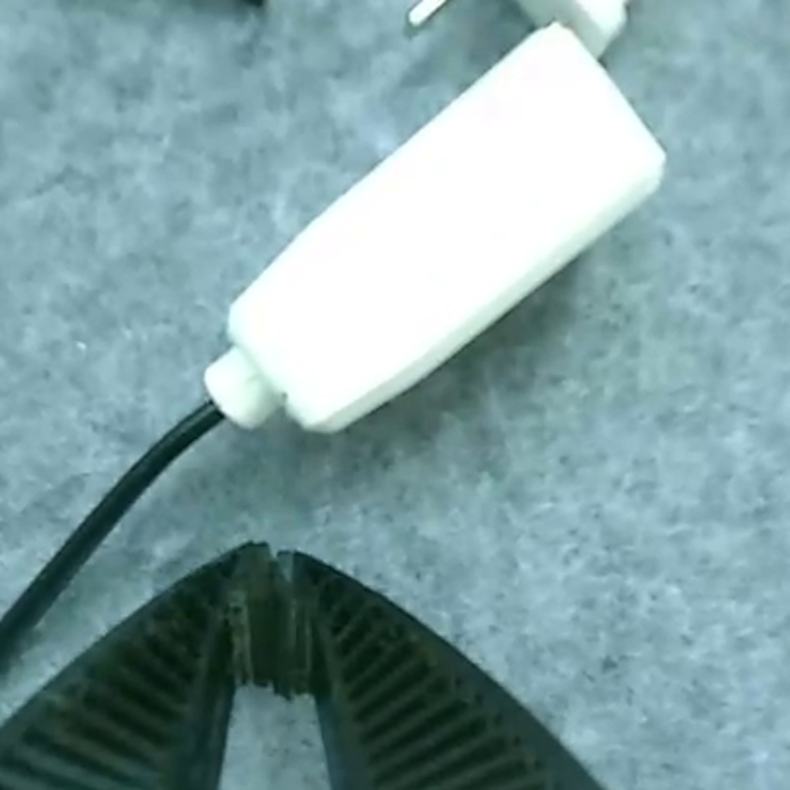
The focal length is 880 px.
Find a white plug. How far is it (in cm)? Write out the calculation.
Location: (539, 160)
Opposite edges: (231, 418), (617, 92)
Size in pixels = √((617 − 231)² + (418 − 92)²) = 505 px
Actual size ≈ 5.7 cm
Distance = focal length × actual size ÷ size in pixels = 880 × 5.7 ÷ 505 = 9.9 cm
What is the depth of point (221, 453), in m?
0.127
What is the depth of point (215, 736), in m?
0.098
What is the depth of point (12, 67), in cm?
12.1
